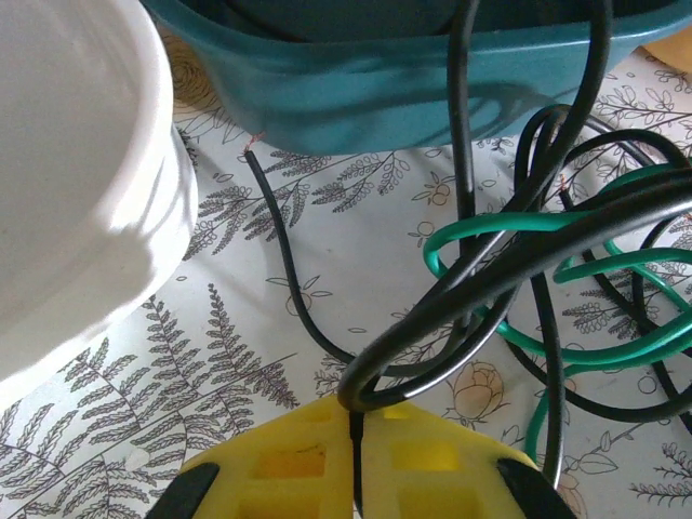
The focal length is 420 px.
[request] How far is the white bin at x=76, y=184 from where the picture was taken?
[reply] 147 mm, roughly.
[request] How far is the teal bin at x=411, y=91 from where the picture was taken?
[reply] 108 mm, roughly.
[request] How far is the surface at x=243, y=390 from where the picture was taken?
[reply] 134 mm, roughly.
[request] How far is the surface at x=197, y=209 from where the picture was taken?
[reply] 150 mm, roughly.
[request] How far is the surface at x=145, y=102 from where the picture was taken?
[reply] 87 mm, roughly.
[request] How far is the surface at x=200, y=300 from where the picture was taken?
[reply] 141 mm, roughly.
